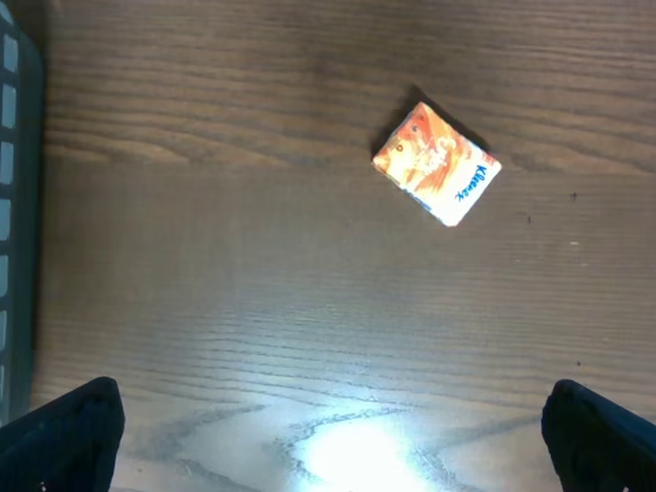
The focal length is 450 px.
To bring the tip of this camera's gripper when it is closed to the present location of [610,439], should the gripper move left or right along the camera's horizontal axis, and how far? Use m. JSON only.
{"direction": "right", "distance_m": 0.048}

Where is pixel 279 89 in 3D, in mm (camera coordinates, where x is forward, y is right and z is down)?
(333, -36, -117)

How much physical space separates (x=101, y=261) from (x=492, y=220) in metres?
0.298

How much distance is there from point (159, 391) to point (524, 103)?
0.353 meters

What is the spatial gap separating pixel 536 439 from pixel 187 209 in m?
0.318

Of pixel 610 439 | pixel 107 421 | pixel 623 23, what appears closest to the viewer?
pixel 610 439

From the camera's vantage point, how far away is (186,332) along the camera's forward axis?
1.114ft

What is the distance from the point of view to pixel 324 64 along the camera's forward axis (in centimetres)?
33.2

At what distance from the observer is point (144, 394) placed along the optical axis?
341 millimetres

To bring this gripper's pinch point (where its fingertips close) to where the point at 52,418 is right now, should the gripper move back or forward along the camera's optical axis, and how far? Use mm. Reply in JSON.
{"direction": "back", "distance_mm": 19}

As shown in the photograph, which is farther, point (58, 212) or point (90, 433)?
point (58, 212)

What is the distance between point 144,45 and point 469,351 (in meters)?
0.338

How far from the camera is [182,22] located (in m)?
0.333

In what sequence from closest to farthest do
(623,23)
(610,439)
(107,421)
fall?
(610,439), (107,421), (623,23)

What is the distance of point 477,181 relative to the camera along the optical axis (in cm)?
29.8

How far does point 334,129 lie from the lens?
0.333m

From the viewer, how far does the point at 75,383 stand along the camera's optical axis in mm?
342

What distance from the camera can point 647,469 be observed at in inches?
2.59

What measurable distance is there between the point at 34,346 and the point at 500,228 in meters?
0.367

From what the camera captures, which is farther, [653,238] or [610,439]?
[653,238]

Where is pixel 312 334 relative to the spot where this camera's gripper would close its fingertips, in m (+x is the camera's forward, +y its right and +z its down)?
(0.242, -0.011, 0.033)

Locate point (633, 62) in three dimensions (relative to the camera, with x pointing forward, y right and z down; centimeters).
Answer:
(32.7, 22.8, -13.7)

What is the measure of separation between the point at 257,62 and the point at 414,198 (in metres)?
0.156

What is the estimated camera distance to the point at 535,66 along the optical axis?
1.076 ft

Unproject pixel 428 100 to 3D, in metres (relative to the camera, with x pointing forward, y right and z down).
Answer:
(0.330, 0.075, -0.109)

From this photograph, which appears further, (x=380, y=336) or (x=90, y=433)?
(x=380, y=336)

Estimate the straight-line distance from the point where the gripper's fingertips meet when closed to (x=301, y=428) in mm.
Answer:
267
